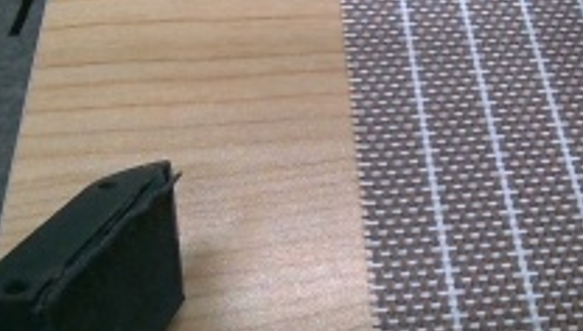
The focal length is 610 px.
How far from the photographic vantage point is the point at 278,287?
0.110 m

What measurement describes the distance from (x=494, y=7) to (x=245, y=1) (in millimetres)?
57

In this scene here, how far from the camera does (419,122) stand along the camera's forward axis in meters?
0.121

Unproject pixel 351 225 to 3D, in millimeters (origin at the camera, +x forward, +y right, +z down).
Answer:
(113, 12, 11)

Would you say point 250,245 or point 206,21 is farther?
point 206,21

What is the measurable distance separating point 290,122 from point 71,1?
0.062 m

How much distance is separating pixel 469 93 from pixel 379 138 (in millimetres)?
21

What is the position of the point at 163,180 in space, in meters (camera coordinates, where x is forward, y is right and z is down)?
(0.090, -0.018, 0.002)

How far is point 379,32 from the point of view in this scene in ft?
0.438

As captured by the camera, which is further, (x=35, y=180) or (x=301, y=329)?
(x=35, y=180)

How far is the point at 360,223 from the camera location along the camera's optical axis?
0.372ft

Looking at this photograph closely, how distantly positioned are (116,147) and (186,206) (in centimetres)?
2.1

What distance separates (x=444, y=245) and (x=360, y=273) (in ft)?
0.053

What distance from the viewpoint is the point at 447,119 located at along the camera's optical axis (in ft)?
0.395

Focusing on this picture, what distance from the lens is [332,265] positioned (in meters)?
0.110

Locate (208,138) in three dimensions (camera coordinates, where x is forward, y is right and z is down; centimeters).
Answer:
(12.6, -1.6, -0.5)

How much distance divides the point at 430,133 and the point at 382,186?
0.015m

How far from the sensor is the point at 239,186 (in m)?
0.120

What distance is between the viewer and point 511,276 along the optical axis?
10.4cm

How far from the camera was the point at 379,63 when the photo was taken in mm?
129

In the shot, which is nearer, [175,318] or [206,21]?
[175,318]
